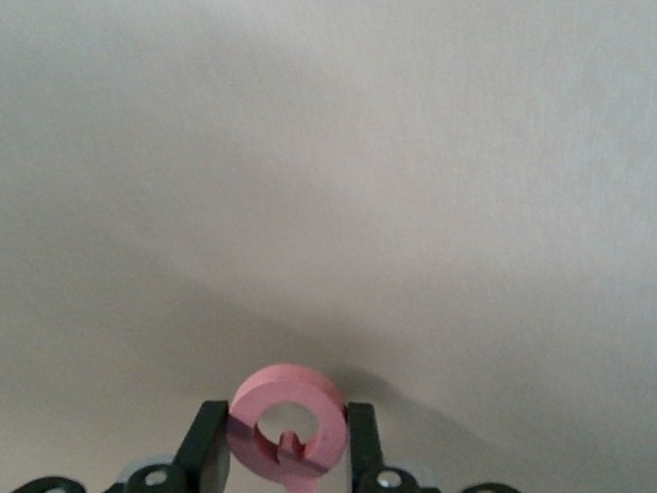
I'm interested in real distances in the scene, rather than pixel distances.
Point (454,247) lies at a distance from point (316,487) of about 81 mm.
By my estimate, point (60,74) is 175 mm from the camera.
The estimated depth of point (93,432) from the camera is 205 mm.
The camera is separated from point (316,487) by 154 mm.
